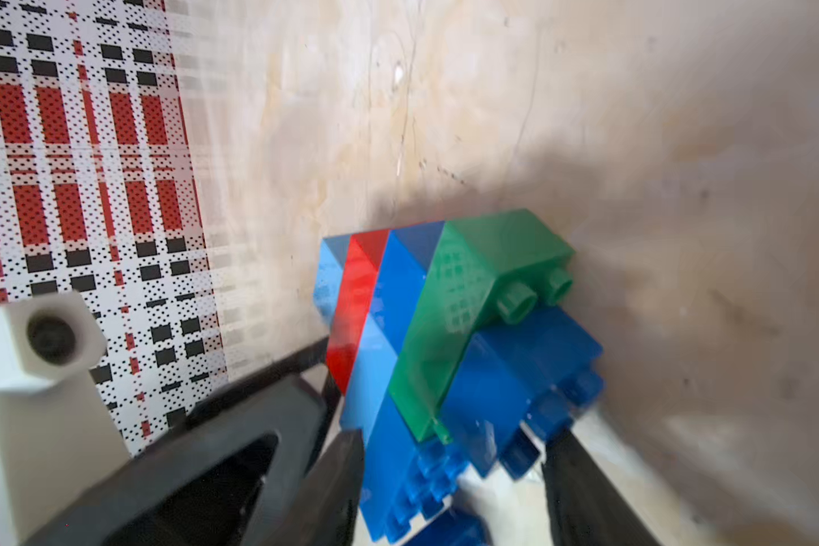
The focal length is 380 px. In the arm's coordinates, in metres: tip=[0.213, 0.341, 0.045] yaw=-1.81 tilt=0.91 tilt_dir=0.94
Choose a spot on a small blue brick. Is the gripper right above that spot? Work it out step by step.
Small blue brick: pixel (333, 246)
Where the gripper would land: (458, 454)
Offset right in the image ~ -0.080 m
Offset up in the image ~ 0.039 m
Image right, in the arm's axes = (cos(yaw), sin(yaw)) = (cos(-1.81), sin(-1.81)) = (-0.237, -0.972)
Image up, in the arm's axes = (-sin(yaw), cos(yaw)) = (0.972, -0.237)
Move = offset right * image right + offset up * image up = -0.080 * (-0.237, -0.972) + 0.039 * (0.972, -0.237) = (0.057, 0.069) m
New position = tip + move = (0.213, 0.341) + (0.057, 0.069) = (0.270, 0.410) m
Distance to move = sqrt(0.057**2 + 0.069**2) = 0.089 m
Lined up (within 0.02 m)? 0.089 >= 0.02, so no
